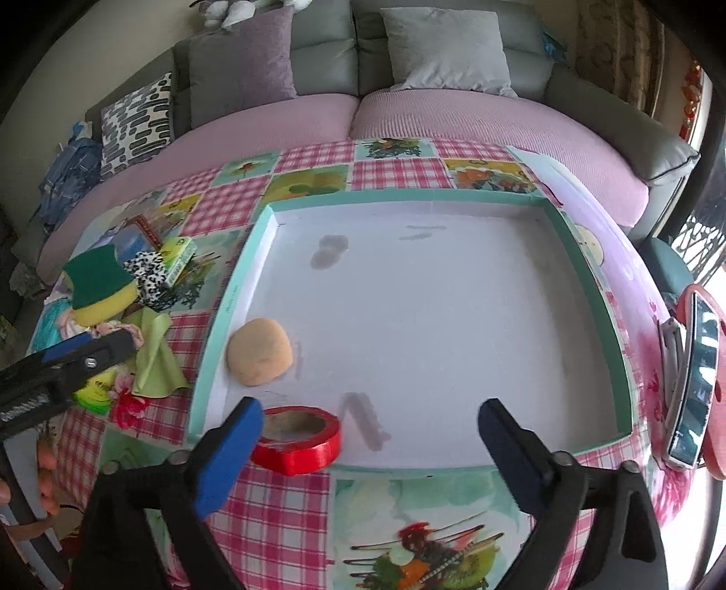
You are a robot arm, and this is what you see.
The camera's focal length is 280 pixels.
the black-and-white patterned cloth at (148, 272) depth value = 0.22 m
the tan round sponge at (259, 356) observed depth = 0.18 m
the sofa at (408, 113) distance to camera = 0.48 m
